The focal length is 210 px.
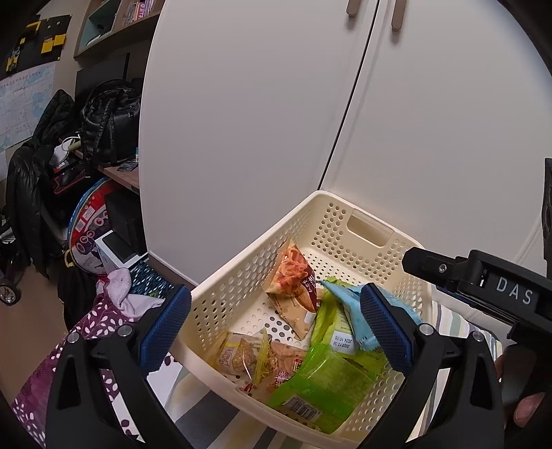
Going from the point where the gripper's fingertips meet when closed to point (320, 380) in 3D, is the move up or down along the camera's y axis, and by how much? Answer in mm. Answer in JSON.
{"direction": "down", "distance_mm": 71}

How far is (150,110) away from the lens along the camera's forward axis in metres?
0.361

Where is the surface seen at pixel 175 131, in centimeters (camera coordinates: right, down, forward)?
(-19.5, -18.9, 36.1)

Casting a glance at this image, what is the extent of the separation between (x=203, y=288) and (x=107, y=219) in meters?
0.820

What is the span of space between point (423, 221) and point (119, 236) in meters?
0.899

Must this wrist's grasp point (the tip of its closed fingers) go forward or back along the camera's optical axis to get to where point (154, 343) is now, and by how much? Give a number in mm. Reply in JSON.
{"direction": "back", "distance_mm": 66}

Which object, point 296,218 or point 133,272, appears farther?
point 133,272

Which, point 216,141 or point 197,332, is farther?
point 216,141

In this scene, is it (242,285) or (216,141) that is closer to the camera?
(242,285)

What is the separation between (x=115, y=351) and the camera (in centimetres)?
4.9

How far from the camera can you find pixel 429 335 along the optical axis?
0.190 feet

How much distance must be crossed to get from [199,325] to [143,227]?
0.579m

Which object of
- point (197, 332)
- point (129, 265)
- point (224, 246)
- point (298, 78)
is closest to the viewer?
point (197, 332)

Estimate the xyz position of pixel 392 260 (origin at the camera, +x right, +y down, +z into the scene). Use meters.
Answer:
(0.183, 0.052, 0.288)

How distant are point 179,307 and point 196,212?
37.6cm

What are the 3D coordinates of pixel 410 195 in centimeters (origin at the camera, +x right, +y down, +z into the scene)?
(19.7, -4.5, 26.0)

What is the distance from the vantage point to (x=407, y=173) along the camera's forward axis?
0.816ft

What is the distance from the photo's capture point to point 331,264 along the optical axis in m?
0.337

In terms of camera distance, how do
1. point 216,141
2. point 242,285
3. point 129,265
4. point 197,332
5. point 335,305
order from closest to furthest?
1. point 197,332
2. point 242,285
3. point 335,305
4. point 216,141
5. point 129,265

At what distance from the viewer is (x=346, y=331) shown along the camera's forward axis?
172mm

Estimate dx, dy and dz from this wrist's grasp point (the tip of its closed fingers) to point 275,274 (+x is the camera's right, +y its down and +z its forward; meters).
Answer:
(0.002, 0.013, 0.080)

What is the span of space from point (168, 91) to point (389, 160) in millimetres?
415

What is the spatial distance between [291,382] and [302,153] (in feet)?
0.919

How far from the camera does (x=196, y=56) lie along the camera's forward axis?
270 mm

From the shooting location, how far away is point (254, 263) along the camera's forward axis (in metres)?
0.188

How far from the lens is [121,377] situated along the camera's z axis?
0.130 ft

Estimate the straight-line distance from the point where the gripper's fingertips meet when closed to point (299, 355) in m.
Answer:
0.094
